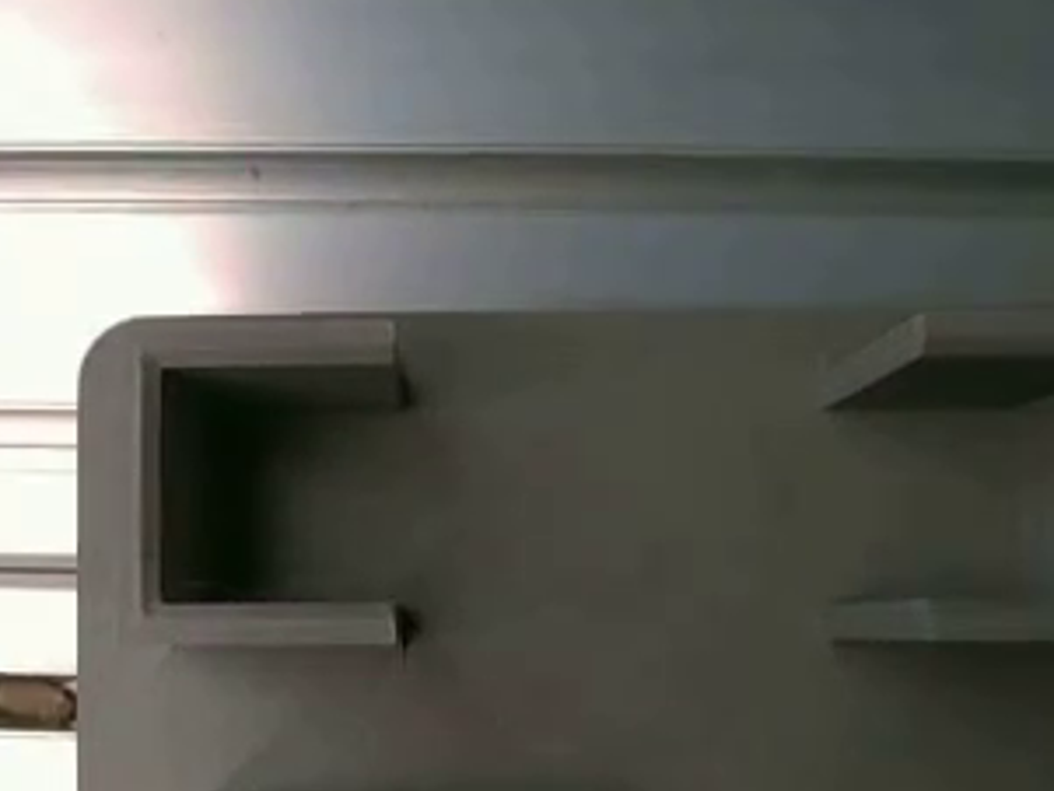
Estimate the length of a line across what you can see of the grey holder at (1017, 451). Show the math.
Real span ≈ 3.8 cm
Edge pixels: (1014, 314), (1022, 640)
Apparent span = √((1022 − 1014)² + (640 − 314)²) = 326 px
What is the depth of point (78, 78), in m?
0.21
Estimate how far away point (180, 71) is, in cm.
21.2
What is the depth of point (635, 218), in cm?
20.7
